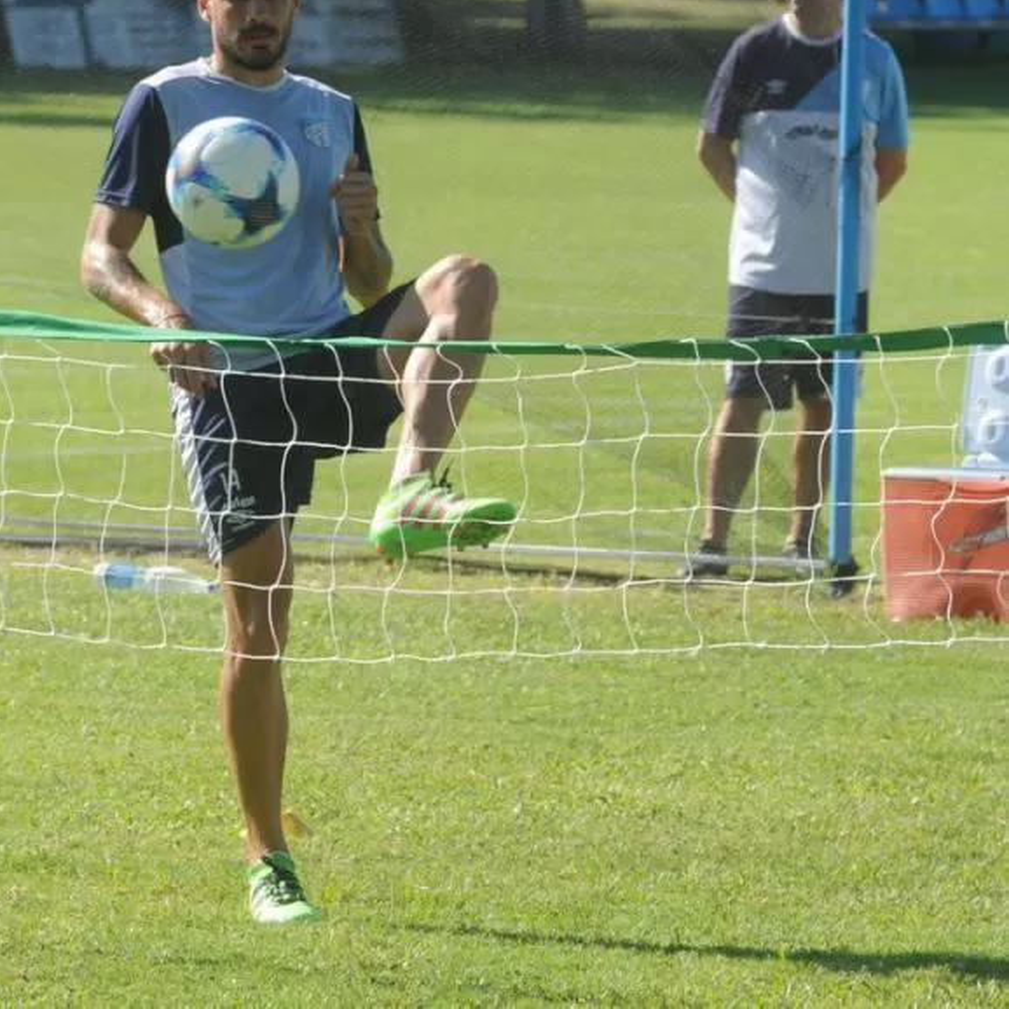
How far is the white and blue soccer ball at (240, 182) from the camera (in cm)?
1166.4
